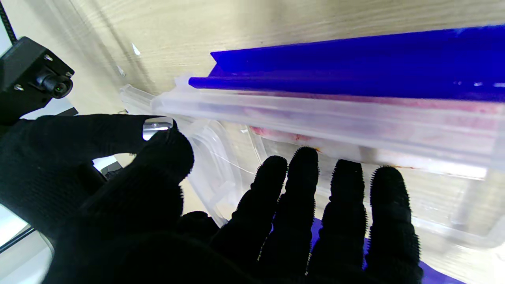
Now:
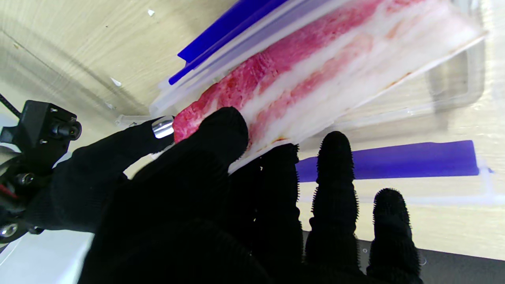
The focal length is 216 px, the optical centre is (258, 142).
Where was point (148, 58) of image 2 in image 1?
[178, 38]
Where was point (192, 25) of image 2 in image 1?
[239, 19]
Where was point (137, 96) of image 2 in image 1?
[151, 72]
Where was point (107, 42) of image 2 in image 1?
[142, 6]
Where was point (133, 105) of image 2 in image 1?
[143, 79]
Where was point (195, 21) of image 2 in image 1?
[243, 16]
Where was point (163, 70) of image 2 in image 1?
[188, 56]
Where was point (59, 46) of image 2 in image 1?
out of view
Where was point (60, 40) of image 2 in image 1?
out of view
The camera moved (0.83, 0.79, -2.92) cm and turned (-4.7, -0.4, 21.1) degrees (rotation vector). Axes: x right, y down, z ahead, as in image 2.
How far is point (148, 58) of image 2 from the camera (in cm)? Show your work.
In image 1: (178, 38)
Lens distortion: small
With the camera's turn undone = (178, 38) rotated by (4.7, 0.4, -21.1) degrees = (140, 54)
Parallax in x = 140 - 148 = -8 px, too small to triangulate
Depth ≈ 19.9 cm
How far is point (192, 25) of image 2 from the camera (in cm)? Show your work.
In image 1: (239, 19)
Lens distortion: small
With the camera's turn undone = (239, 19) rotated by (4.7, 0.4, -21.1) degrees = (191, 11)
Parallax in y = 11 - 25 = -14 px
Pixels from centre = 11 - 142 = -131 px
Depth = (focal length × move down - pixels from centre × move ahead) / parallax = (216 × 0.79 - (-131) × (-2.92)) / (-14) = (170.64 - 382.52) / (-14) = -211.88 / (-14) = 15.1 cm
